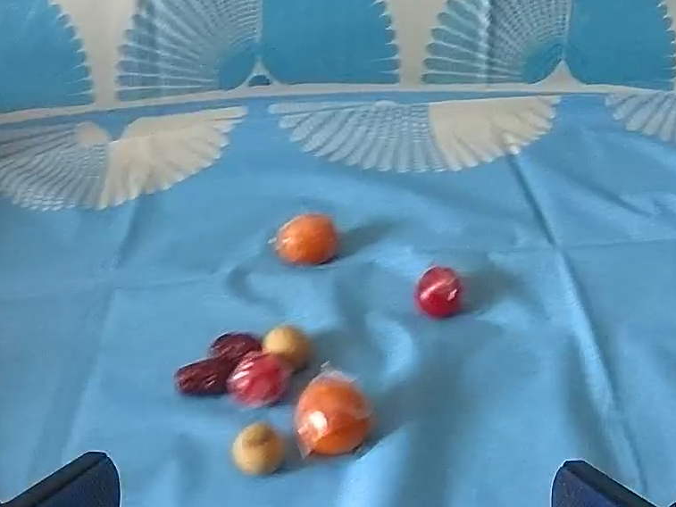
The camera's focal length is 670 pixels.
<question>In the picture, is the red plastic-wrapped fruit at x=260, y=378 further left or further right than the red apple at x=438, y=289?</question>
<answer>left</answer>
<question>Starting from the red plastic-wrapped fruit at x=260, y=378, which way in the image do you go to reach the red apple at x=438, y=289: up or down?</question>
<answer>up</answer>
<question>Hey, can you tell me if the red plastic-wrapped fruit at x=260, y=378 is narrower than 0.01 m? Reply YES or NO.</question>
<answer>NO</answer>
